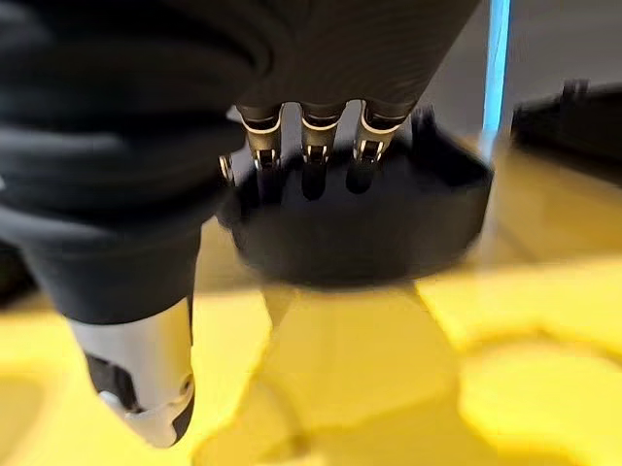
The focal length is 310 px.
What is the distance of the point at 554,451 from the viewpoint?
0.087 m

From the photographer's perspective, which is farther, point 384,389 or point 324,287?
point 324,287

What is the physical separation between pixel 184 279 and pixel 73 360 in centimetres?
14.3

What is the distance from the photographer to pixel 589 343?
0.371ft

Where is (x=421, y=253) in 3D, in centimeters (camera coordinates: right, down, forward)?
(6.2, 0.3, 15.2)

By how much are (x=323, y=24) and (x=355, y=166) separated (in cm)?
10.9

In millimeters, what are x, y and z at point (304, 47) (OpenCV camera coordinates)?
(2, -44, 68)

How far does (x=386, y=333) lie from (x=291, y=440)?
0.192 ft

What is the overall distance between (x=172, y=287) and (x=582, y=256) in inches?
7.43

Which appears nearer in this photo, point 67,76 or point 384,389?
point 67,76

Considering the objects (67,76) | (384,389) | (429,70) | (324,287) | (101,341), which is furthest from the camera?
(324,287)

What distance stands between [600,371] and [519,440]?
42mm

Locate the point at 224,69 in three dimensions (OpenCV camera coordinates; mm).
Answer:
(-11, -29, 49)

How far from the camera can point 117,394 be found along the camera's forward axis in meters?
0.069

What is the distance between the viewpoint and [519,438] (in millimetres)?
92

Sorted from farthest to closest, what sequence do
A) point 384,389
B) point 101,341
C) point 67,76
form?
point 384,389
point 101,341
point 67,76

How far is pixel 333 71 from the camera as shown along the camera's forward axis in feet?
0.255

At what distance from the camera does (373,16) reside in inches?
2.48

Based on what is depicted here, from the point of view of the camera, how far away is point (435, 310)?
141mm

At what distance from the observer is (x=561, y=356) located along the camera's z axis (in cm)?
11.1

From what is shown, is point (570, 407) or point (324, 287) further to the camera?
point (324, 287)

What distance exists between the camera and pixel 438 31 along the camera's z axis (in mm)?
70

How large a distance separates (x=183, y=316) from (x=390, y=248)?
0.108 m
